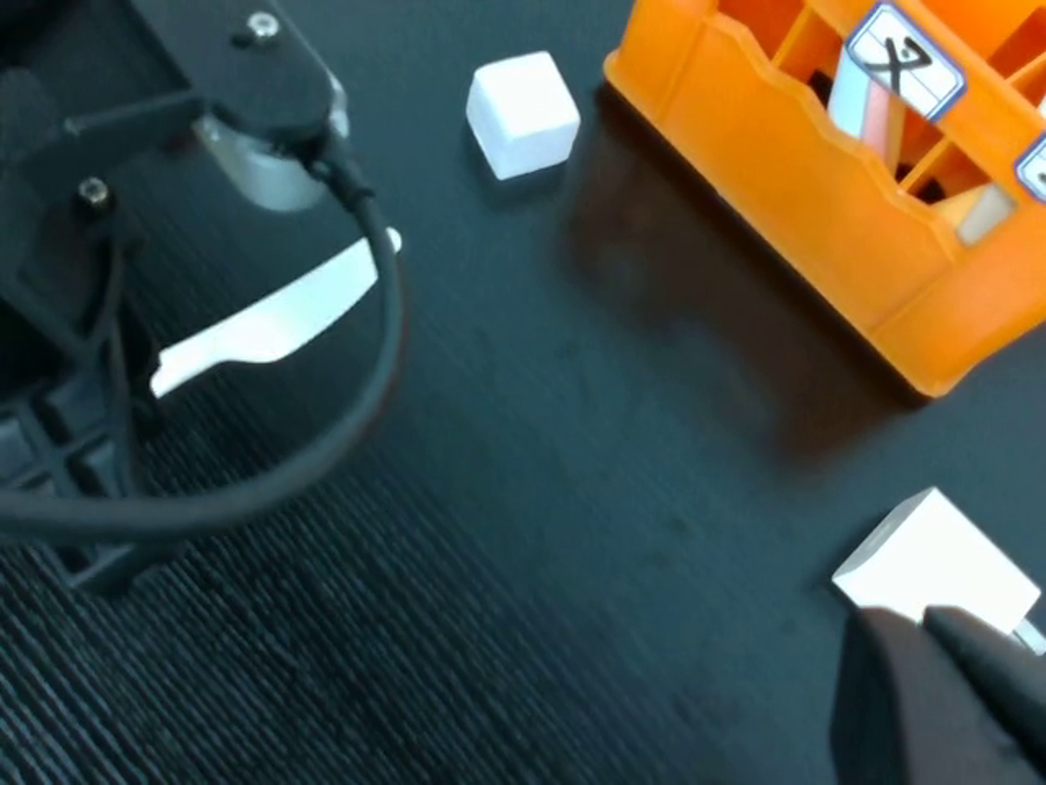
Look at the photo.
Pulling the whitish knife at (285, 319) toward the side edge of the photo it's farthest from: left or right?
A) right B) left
A)
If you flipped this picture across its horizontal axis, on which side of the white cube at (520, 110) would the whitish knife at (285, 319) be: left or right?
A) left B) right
A)
